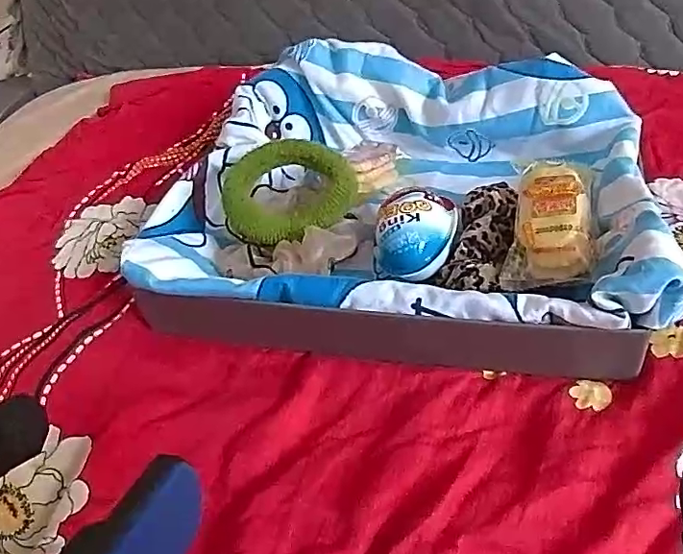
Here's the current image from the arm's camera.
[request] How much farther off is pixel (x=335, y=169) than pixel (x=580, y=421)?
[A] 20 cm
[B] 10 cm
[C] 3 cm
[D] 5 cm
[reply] B
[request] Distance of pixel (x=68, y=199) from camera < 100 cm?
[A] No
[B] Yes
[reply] B
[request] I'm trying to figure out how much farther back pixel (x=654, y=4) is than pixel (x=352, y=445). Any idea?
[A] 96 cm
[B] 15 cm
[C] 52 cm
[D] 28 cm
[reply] D
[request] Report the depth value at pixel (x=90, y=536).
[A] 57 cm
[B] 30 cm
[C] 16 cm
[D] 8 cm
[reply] D
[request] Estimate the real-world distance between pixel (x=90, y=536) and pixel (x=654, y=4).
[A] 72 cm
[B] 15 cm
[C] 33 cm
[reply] A
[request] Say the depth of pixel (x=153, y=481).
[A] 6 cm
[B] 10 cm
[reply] B
